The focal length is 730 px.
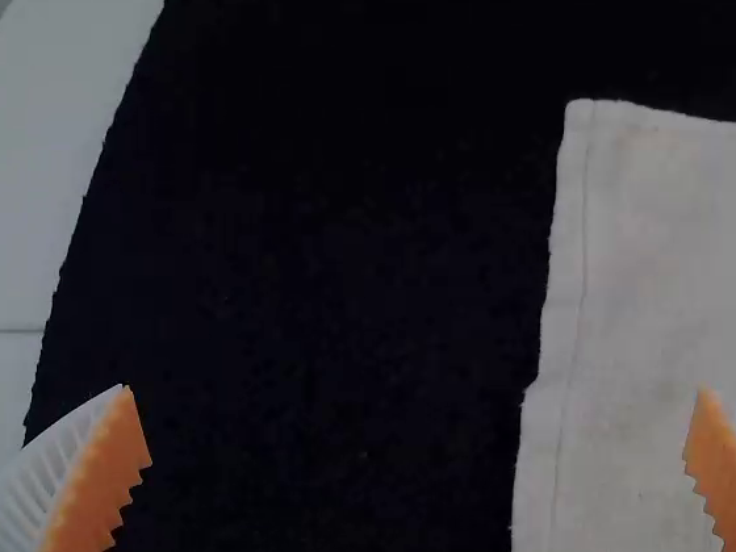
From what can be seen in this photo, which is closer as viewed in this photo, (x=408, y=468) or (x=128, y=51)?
(x=408, y=468)

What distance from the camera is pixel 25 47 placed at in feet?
1.44

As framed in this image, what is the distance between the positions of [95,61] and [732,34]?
1.198ft

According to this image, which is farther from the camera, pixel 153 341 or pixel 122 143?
pixel 122 143

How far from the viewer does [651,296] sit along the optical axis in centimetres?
24.2

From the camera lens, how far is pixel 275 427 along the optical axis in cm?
25.3

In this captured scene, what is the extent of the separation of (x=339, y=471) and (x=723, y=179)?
0.18 m

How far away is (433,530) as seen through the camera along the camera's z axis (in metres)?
0.22

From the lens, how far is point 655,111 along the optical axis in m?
0.28

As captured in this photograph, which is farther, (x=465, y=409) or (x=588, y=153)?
(x=588, y=153)

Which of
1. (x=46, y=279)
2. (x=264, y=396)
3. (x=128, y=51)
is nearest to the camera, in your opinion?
(x=264, y=396)

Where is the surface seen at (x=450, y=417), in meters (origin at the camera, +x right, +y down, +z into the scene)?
(0.028, 0.048, 0.241)

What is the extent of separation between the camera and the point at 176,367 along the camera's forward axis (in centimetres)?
27.4

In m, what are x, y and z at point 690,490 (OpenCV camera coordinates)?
(0.105, 0.071, 0.208)

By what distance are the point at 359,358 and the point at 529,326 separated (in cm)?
6.1

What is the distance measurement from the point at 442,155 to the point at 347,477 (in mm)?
136

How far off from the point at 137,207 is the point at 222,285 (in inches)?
2.73

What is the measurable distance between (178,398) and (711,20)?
30.1cm

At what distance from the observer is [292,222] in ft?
0.97

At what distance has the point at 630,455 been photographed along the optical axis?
0.22 meters

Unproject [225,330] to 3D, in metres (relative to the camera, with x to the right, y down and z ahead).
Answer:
(-0.056, 0.021, 0.277)

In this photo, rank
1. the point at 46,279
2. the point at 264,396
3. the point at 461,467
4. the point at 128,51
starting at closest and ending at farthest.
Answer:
the point at 461,467
the point at 264,396
the point at 46,279
the point at 128,51

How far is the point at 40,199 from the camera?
1.169ft
